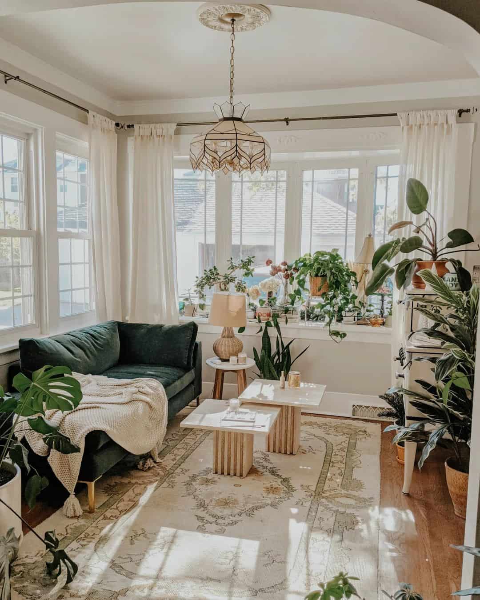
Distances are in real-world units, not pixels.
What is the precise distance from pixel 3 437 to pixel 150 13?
2457 mm

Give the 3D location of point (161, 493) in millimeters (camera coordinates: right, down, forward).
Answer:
(-472, 1157, 3119)

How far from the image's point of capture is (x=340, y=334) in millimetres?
4645

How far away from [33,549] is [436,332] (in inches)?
92.9

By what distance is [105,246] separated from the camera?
187 inches

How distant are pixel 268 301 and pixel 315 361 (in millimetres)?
709

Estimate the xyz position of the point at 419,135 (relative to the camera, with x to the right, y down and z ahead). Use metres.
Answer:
(1.46, -1.34, 4.25)

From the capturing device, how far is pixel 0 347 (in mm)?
3592

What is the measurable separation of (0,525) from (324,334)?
3127 millimetres

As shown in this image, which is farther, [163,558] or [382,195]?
[382,195]

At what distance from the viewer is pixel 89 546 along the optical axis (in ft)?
8.34

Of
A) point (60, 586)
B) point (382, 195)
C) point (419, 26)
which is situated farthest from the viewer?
point (382, 195)

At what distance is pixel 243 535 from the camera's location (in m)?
2.67

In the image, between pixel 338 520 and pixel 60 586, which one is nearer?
pixel 60 586

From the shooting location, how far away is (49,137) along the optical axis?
13.3ft

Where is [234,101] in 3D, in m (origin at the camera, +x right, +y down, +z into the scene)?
(-0.05, -1.80, 4.72)

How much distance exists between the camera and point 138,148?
4918 millimetres

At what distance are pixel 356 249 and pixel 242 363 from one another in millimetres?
1509

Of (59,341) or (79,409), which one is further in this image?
(59,341)

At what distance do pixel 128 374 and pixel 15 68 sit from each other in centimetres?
235

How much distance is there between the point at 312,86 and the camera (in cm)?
442

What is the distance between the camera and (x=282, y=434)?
3764mm

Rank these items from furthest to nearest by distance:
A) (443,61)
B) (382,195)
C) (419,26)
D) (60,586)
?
(382,195) > (443,61) > (60,586) > (419,26)
